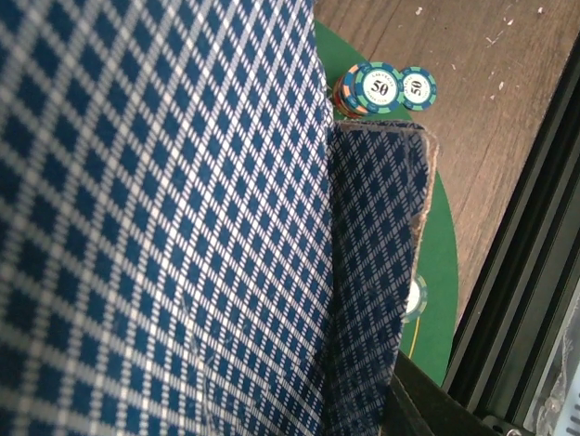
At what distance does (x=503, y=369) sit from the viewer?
1.061ft

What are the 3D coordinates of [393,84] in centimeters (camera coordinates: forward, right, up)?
(27.8, 8.0, 10.3)

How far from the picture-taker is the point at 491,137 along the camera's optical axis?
0.338 metres

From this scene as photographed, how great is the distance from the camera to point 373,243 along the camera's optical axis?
0.063 metres

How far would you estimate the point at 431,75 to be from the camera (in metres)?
0.326

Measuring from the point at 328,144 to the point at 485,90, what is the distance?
34.4 cm

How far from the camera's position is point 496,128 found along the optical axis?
0.339 meters

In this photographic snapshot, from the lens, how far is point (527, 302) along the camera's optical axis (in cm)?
33.3

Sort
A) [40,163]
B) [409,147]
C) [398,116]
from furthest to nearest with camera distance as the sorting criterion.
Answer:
[398,116]
[409,147]
[40,163]

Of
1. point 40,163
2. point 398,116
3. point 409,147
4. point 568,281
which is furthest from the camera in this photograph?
point 568,281

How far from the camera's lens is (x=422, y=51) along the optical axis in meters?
0.330

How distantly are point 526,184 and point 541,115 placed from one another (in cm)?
6.8

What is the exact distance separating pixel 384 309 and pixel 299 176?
2.7 centimetres

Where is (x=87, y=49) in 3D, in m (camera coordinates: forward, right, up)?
(0.035, -0.020, 0.016)

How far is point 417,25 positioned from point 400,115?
3.52 inches

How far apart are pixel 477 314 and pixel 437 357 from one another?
64 mm

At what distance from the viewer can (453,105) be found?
13.08 inches

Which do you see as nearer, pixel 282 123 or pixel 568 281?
pixel 282 123

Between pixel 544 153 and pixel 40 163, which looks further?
pixel 544 153

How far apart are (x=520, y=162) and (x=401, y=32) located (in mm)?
165

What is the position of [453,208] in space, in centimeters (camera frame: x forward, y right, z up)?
(32.6, 14.7, 0.8)

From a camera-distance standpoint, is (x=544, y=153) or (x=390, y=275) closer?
(x=390, y=275)

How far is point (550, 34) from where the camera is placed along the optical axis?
14.03 inches
